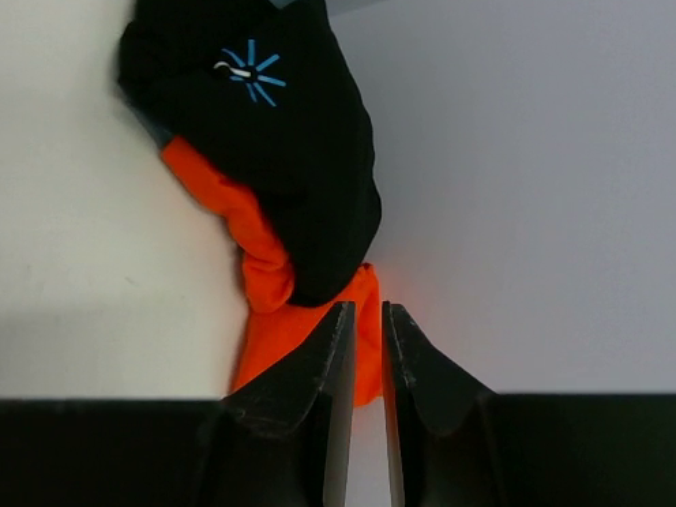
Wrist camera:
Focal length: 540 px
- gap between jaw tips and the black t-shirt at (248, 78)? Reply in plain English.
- It's 10.4 inches.
